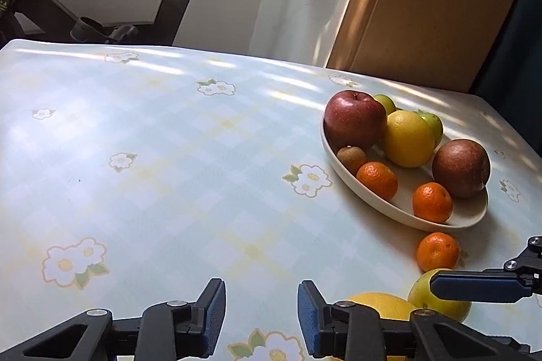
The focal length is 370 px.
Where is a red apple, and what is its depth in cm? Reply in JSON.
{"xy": [354, 117], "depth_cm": 31.5}
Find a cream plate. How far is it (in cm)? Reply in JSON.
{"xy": [467, 211], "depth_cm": 33.0}
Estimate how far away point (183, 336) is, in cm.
9.7
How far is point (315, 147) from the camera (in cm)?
36.1
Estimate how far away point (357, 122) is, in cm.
31.5
